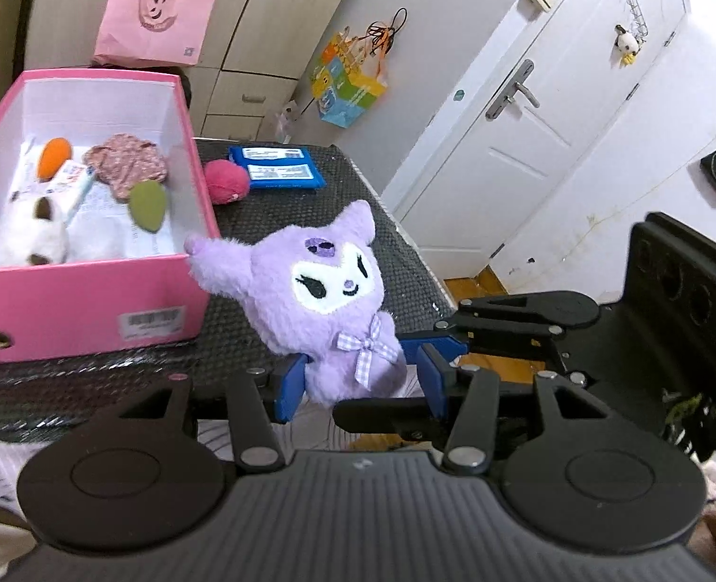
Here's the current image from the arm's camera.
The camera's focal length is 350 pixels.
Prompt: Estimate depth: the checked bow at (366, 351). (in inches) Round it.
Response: roughly 6in

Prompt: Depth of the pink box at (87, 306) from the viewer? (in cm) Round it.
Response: roughly 17cm

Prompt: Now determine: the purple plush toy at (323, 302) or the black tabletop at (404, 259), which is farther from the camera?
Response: the black tabletop

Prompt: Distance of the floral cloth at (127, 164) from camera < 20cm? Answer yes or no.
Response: no

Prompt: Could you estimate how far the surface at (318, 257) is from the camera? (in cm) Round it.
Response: roughly 17cm

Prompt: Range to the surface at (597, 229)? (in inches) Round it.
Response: roughly 52in

